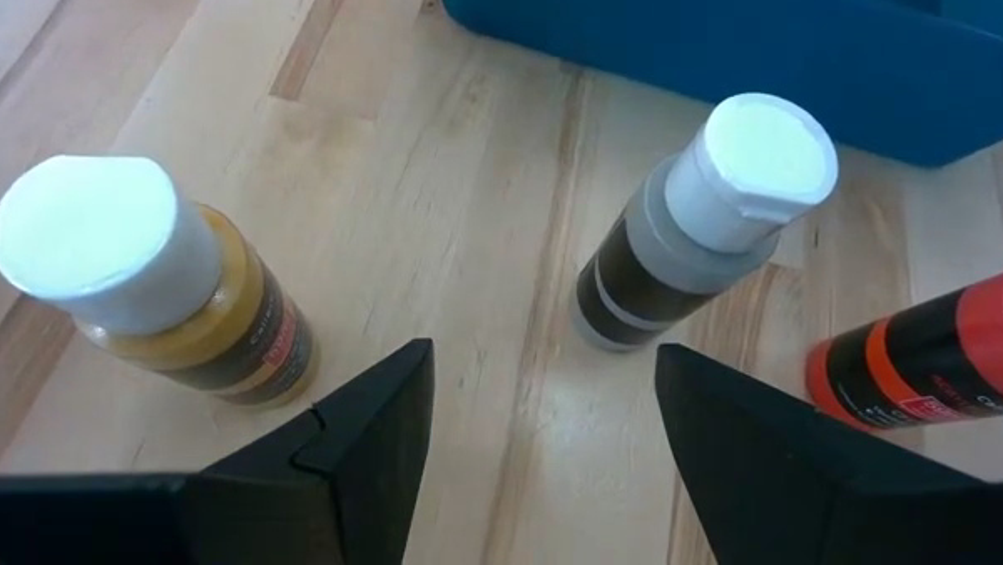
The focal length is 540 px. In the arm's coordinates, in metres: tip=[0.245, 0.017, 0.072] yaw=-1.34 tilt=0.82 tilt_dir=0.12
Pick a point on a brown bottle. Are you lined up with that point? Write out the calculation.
Brown bottle: at (246, 328)
Going straight down, the gripper lands at: (504, 430)
Error right in the image ≈ -0.064 m
Error up in the image ≈ 0.009 m
Image right, in the arm's axes = (cos(yaw), sin(yaw)) = (cos(-1.34), sin(-1.34)) = (0.229, -0.973)
Image up, in the arm's axes = (-sin(yaw), cos(yaw)) = (0.973, 0.229)
Move = error right × image right + error up × image up = -0.064 × (0.229, -0.973) + 0.009 × (0.973, 0.229) = (-0.006, 0.064) m
Target = tip + move = (0.245, 0.017) + (-0.006, 0.064) = (0.239, 0.081) m
Length of the move = √((-0.006)² + 0.064²) = 0.064 m
Lined up (within 0.02 m)? 0.064 ≥ 0.02, so no
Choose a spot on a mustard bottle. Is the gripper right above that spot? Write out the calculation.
Mustard bottle: at (151, 283)
Going straight down, the gripper lands at: (504, 430)
Error right in the image ≈ -0.069 m
Error up in the image ≈ 0.005 m
Image right, in the arm's axes = (cos(yaw), sin(yaw)) = (cos(-1.34), sin(-1.34)) = (0.229, -0.973)
Image up, in the arm's axes = (-sin(yaw), cos(yaw)) = (0.973, 0.229)
Move = error right × image right + error up × image up = -0.069 × (0.229, -0.973) + 0.005 × (0.973, 0.229) = (-0.011, 0.068) m
Target = tip + move = (0.245, 0.017) + (-0.011, 0.068) = (0.234, 0.085) m
Length of the move = √((-0.011)² + 0.068²) = 0.069 m
Lined up (within 0.02 m)? 0.069 ≥ 0.02, so no
